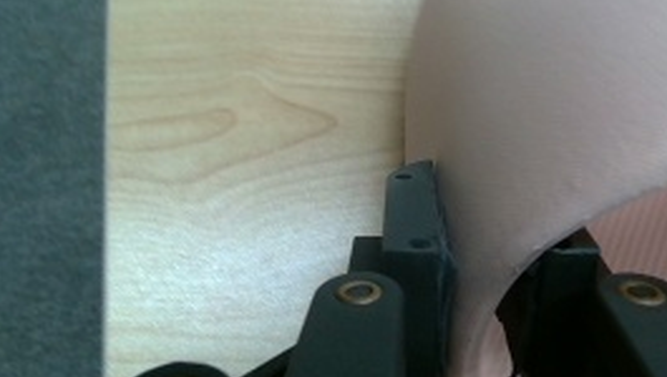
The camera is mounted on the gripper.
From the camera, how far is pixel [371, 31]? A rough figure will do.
Approx. 16 cm.

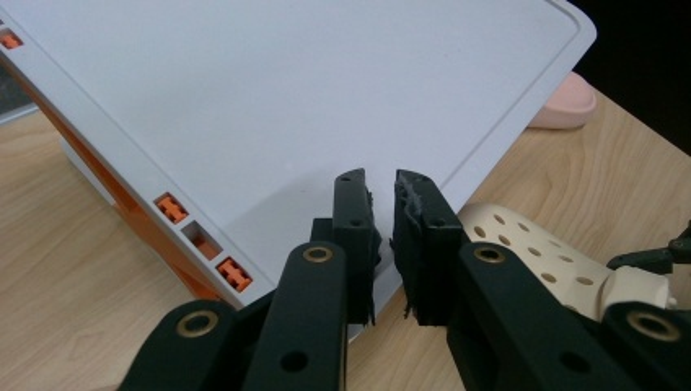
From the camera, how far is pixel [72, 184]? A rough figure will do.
Approx. 27 cm.

